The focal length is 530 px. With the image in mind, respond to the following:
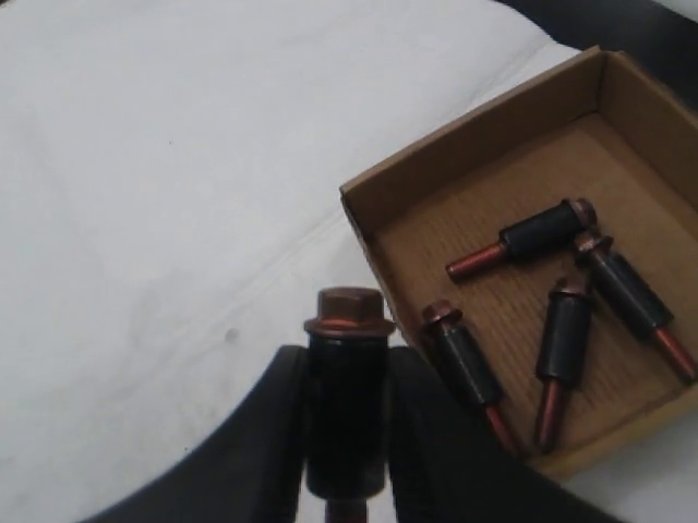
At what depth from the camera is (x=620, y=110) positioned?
280 mm

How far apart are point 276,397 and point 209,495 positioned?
28 mm

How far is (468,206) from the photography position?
285 millimetres

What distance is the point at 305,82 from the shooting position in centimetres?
35.7

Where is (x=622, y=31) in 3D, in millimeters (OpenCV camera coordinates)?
(162, -125, 322)

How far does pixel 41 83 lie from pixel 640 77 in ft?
1.365

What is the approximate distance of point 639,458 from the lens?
219mm

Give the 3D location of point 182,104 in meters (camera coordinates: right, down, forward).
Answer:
(-0.119, -0.094, 0.374)

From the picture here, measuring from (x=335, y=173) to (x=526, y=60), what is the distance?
13.5cm

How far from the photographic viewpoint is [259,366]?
0.896ft

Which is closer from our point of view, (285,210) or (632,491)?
(632,491)

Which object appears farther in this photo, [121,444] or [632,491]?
[121,444]

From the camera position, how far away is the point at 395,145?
318mm

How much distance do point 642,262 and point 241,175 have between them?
0.745ft

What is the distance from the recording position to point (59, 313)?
31.6cm

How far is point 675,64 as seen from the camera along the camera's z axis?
0.304 meters

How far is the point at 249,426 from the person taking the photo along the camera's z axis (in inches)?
3.22

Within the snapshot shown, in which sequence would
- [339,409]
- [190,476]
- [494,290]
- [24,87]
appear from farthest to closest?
[24,87], [494,290], [339,409], [190,476]

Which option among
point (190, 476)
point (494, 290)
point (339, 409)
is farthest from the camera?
point (494, 290)

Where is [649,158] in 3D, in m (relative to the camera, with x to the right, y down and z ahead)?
(0.152, -0.041, 0.274)

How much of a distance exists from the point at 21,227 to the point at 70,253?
50mm

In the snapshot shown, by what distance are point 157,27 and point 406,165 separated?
0.268 meters

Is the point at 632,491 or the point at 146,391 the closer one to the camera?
the point at 632,491
